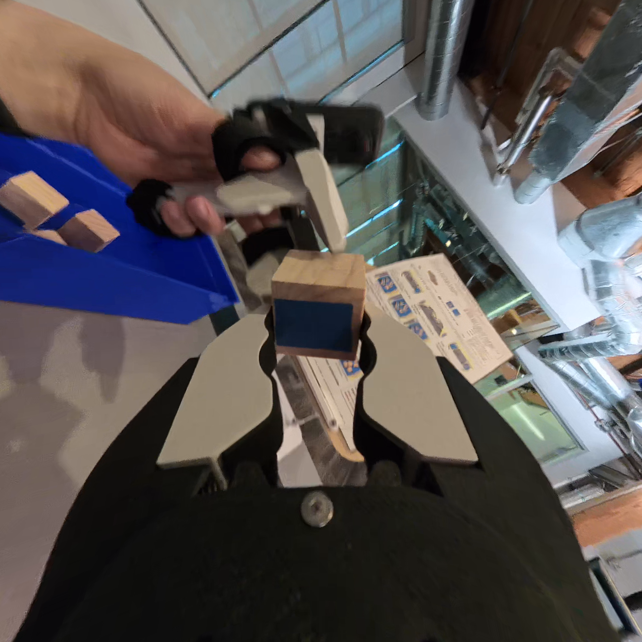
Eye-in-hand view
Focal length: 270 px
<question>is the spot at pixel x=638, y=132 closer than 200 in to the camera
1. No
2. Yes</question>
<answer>2</answer>
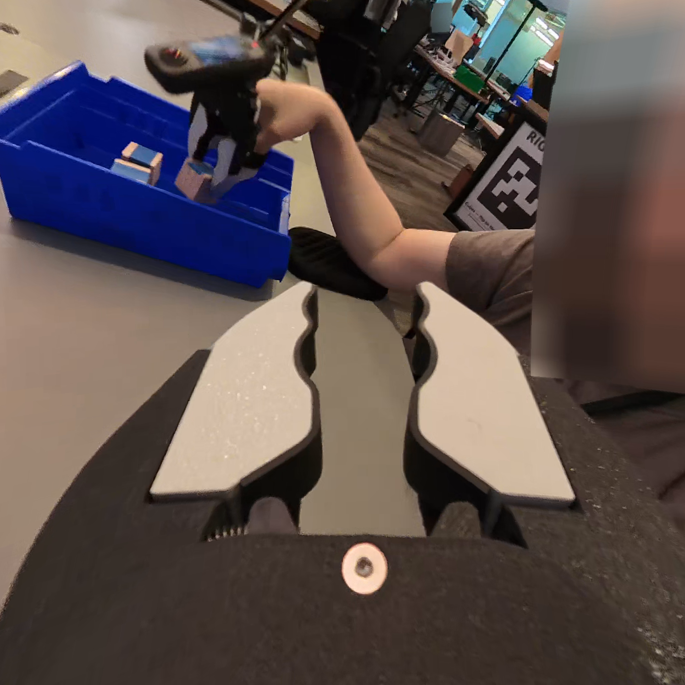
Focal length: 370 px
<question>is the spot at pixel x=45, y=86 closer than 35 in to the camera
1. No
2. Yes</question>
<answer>2</answer>
